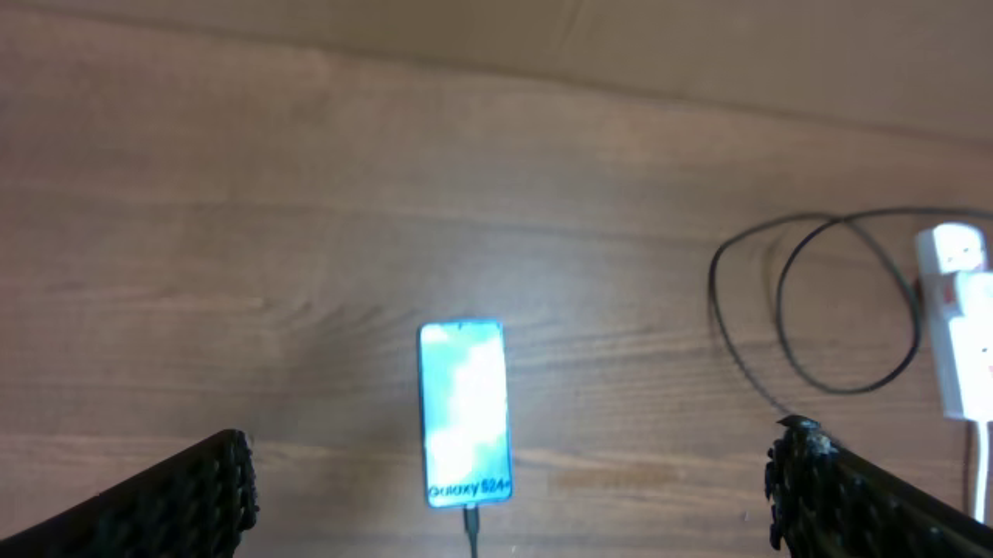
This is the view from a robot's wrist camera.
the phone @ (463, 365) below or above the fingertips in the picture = Above.
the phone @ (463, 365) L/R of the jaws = Left.
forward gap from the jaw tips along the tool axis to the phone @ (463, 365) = 30.5 cm.
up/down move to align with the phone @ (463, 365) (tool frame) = Down: 19.7 cm.
